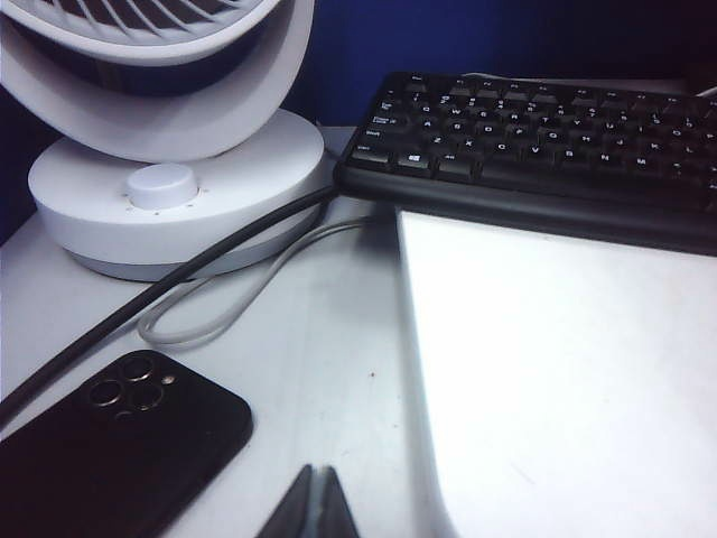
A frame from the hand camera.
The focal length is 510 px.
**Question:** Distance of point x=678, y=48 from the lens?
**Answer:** About 483 mm.

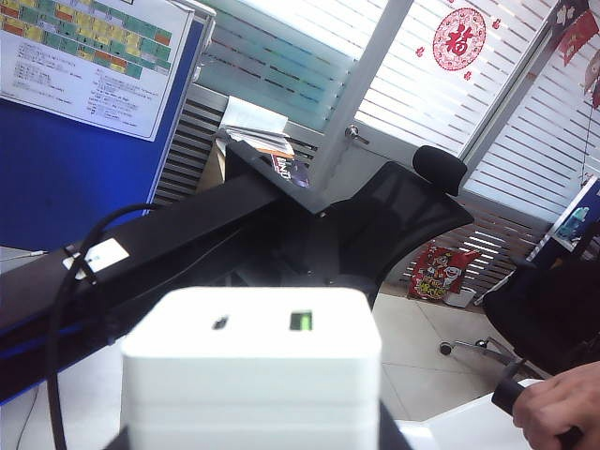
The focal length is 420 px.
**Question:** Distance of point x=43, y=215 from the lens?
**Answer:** About 671 mm.

